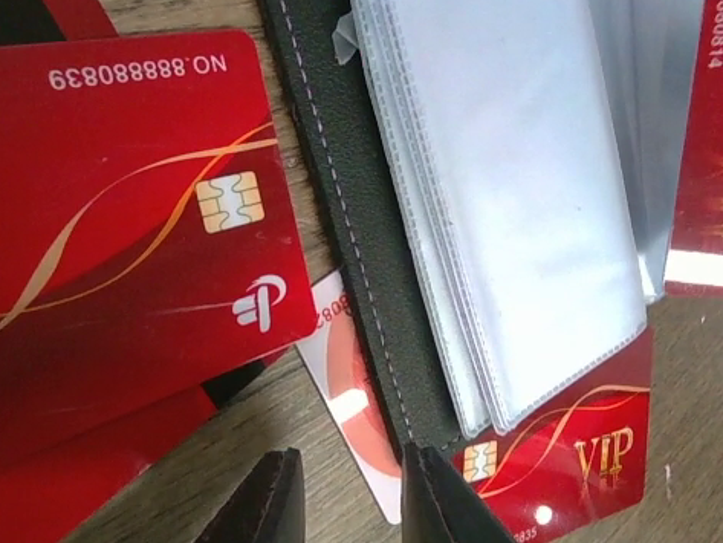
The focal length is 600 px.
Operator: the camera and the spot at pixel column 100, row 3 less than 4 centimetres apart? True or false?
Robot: False.
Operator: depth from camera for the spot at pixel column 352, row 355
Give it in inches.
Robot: 4.6 inches.
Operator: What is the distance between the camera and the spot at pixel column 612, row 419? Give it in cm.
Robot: 17.1 centimetres.
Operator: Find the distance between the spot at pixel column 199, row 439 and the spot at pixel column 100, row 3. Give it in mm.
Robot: 69 millimetres.
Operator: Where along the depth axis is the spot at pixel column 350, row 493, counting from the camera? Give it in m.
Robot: 0.118 metres.
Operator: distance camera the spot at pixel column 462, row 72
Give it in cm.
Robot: 11.3 centimetres.
